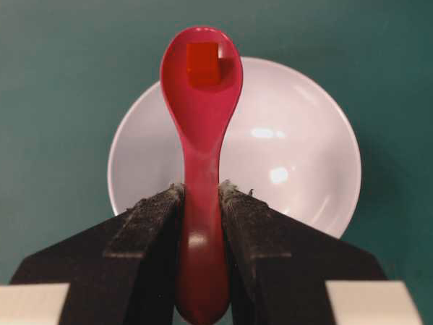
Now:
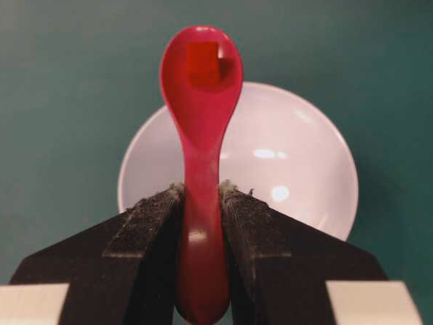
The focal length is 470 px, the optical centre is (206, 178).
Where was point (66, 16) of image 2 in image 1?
out of view
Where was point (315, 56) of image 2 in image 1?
[317, 30]
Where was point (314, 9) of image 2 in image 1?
out of view
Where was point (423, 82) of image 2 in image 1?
[431, 57]
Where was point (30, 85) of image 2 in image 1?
[17, 61]
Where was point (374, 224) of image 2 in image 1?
[378, 208]
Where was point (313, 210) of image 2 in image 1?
[313, 193]
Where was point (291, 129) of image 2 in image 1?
[291, 107]
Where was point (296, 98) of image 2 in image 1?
[296, 73]
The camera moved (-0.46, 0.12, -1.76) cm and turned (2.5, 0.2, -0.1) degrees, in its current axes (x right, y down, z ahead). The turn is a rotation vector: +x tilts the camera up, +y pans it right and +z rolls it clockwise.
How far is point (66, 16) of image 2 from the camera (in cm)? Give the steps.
Match in image 1: out of view, so can't triangulate
Depth by eye ≈ 47.7 cm
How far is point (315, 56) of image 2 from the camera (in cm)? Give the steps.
Match in image 1: (317, 30)
Lens distortion: small
Without the rotation = (317, 30) rotated by (-2.5, -0.2, 0.1) degrees = (314, 53)
Disparity in y = 53 − 56 = -3 px, too small to triangulate
Depth by eye ≈ 42.8 cm
